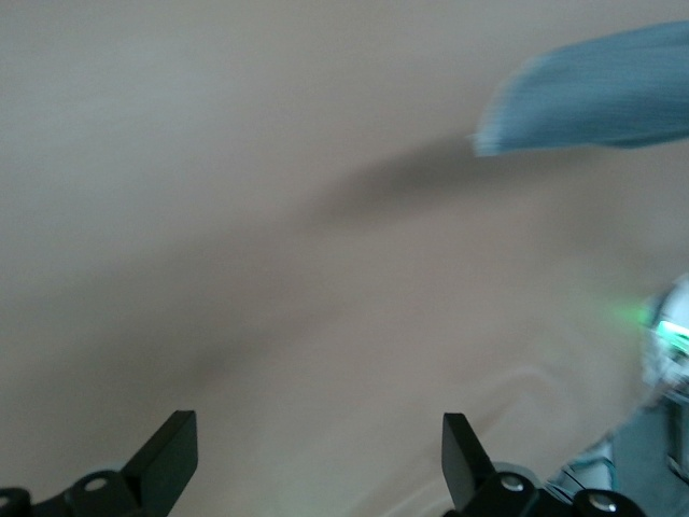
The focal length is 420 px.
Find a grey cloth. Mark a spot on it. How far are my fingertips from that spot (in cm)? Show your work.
Where the fingertips would meet: pixel (321, 421), depth ≈ 16.4 cm
Grey cloth: pixel (614, 91), depth ≈ 20.5 cm
Forward = object depth − fingertip depth = 20.5 − 16.4 = 4.1 cm
Right of the fingertips ≈ 14.2 cm
Down from the fingertips ≈ -14.8 cm
Total distance = √(forward² + right² + down²) = √(4.1² + 14.2² + (-14.8)²) = 20.9 cm
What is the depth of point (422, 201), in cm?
60.0
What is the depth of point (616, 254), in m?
0.822
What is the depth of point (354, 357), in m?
0.604
